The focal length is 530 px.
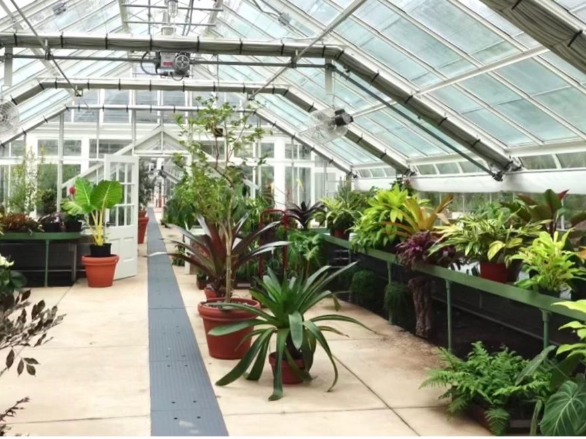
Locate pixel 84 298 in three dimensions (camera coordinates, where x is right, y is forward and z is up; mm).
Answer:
(-2724, 6842, -1026)

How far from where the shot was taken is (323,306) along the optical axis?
6.68 m

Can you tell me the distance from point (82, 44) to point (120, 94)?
6038mm

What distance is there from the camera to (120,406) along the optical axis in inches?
128

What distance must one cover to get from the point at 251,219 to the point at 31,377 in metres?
4.96

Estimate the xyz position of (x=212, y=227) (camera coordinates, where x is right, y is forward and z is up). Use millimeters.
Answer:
(-727, 4793, -69)

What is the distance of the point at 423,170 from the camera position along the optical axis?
467 inches

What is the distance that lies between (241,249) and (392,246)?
154 cm

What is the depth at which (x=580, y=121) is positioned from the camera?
22.6 feet

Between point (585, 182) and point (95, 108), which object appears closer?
point (585, 182)

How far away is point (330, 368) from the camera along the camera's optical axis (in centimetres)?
418

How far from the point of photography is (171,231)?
17.3 meters

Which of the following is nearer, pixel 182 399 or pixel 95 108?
pixel 182 399

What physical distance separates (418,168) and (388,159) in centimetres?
69

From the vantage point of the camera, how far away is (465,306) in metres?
5.09

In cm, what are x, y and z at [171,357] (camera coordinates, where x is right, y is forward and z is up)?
(-99, 434, -113)

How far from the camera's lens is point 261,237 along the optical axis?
780cm

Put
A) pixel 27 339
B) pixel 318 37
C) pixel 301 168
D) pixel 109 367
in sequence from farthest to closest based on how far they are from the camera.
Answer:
pixel 301 168 > pixel 318 37 > pixel 109 367 > pixel 27 339

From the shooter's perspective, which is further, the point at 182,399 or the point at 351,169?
the point at 351,169

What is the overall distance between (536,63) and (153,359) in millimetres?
5238

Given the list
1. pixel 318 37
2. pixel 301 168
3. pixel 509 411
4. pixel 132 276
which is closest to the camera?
pixel 509 411

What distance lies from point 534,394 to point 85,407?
264 cm

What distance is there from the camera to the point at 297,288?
3870 millimetres
